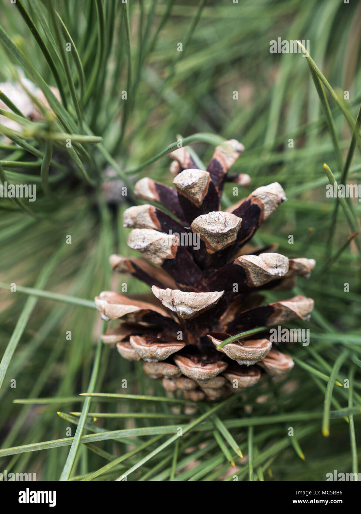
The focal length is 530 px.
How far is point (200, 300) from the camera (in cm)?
11.0
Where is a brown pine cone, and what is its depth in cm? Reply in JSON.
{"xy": [202, 281], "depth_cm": 12.2}
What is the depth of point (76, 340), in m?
0.156
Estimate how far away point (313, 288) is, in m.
0.153
